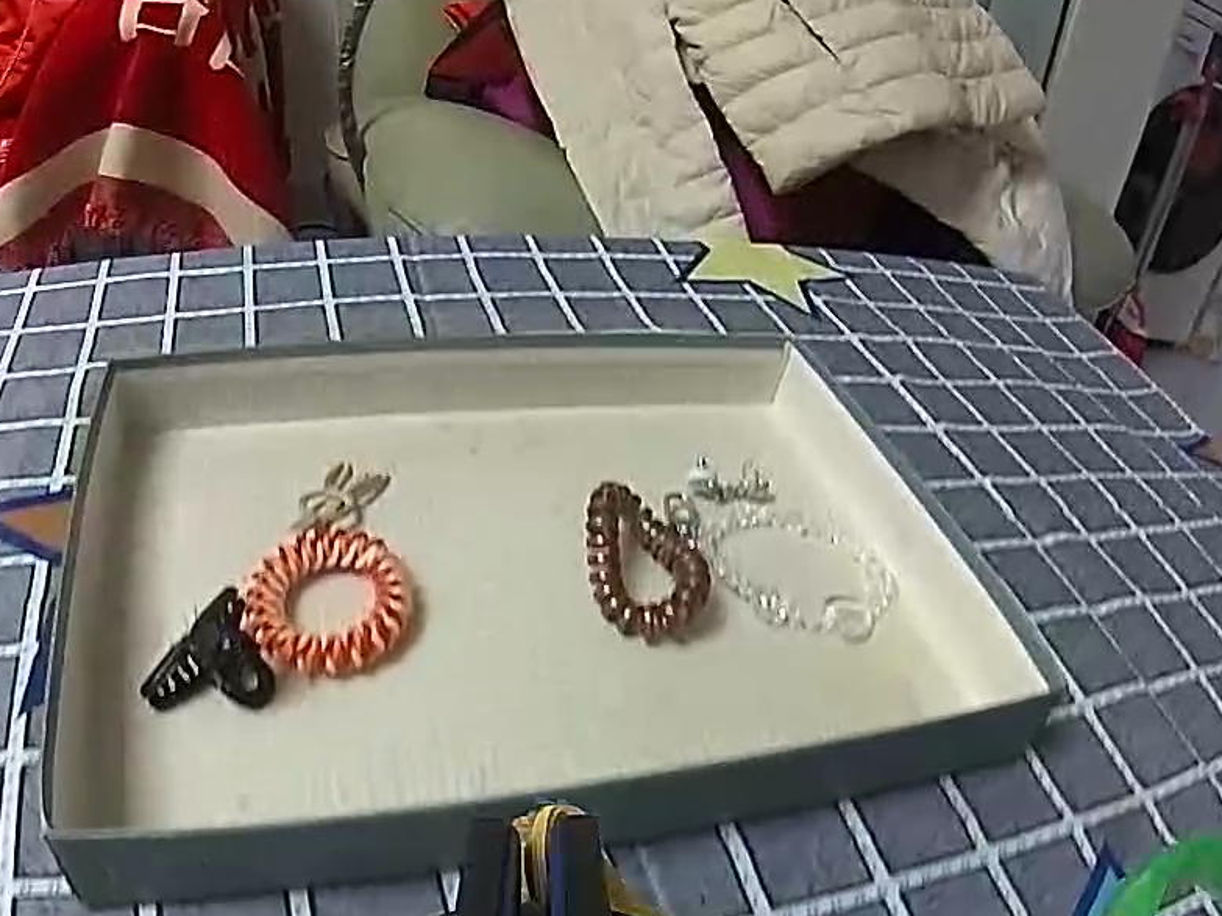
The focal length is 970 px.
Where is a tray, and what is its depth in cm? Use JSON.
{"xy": [512, 696], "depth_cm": 28.3}
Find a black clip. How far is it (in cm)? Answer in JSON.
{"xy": [217, 653], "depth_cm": 26.2}
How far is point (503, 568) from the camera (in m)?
0.323
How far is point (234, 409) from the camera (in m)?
0.361
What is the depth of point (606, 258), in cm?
52.1
